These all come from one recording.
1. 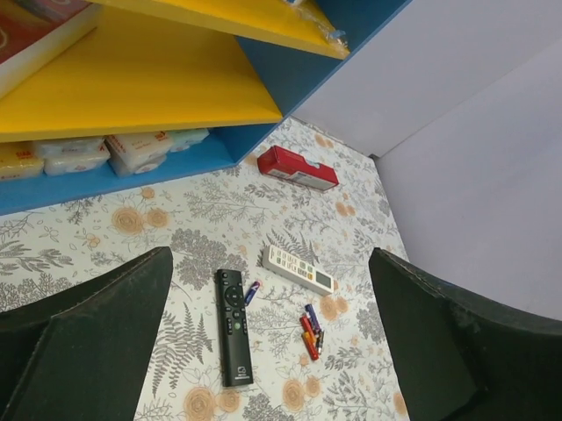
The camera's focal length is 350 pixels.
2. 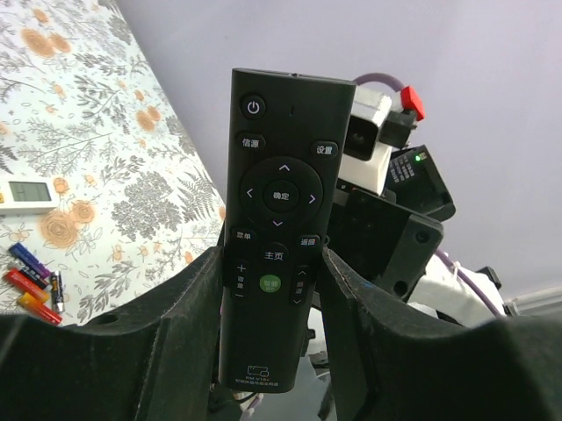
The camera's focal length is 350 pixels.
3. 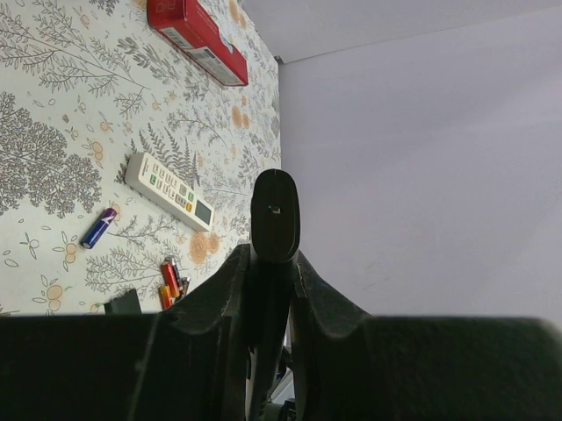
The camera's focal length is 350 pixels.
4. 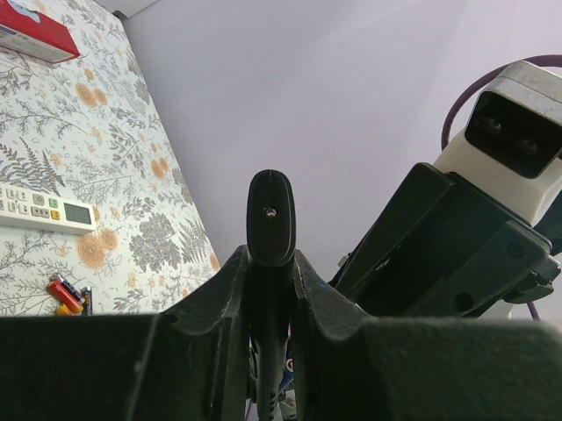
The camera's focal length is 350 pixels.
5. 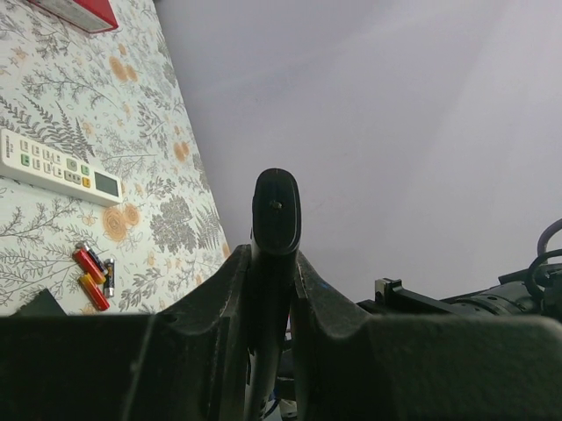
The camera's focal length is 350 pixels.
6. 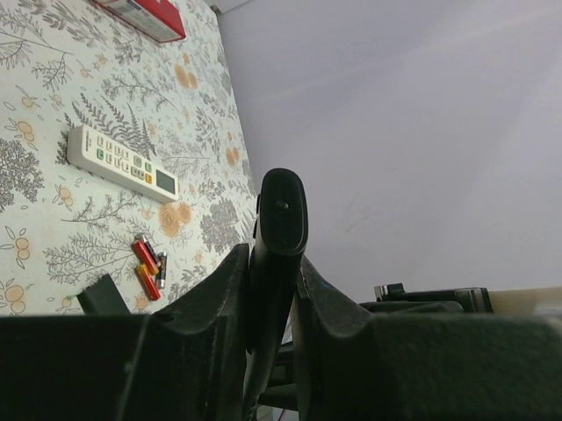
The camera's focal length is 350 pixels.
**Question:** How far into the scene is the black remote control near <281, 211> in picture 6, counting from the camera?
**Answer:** 0.099 m

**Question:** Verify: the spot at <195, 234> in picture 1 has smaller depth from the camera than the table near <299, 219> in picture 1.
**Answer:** Yes

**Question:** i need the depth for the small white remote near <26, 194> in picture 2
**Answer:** 0.342 m

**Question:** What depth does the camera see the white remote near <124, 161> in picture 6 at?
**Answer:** 0.353 m

